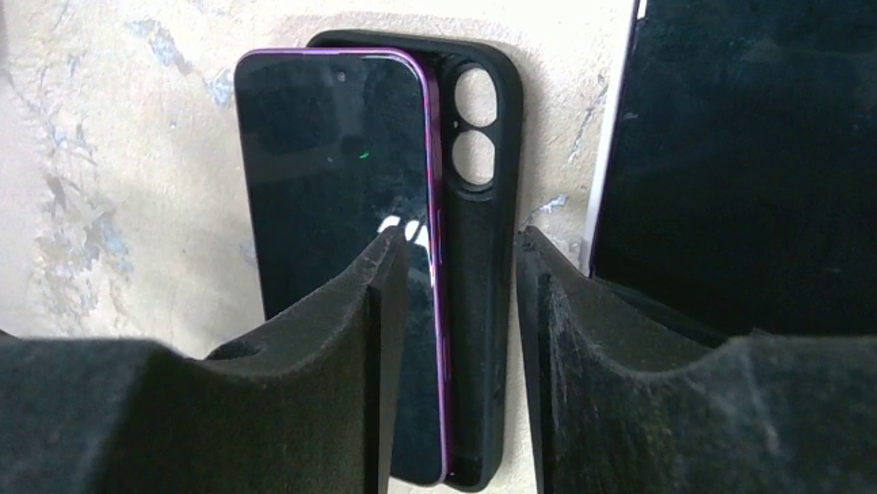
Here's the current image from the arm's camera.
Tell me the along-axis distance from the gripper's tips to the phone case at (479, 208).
About 0.7 in

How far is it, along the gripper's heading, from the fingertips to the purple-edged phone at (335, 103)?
About 1.7 in

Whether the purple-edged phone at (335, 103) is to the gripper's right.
No

